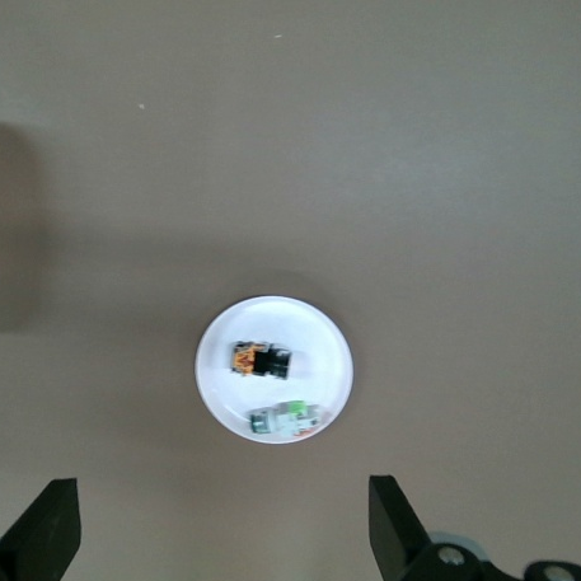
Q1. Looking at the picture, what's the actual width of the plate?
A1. 7.4 inches

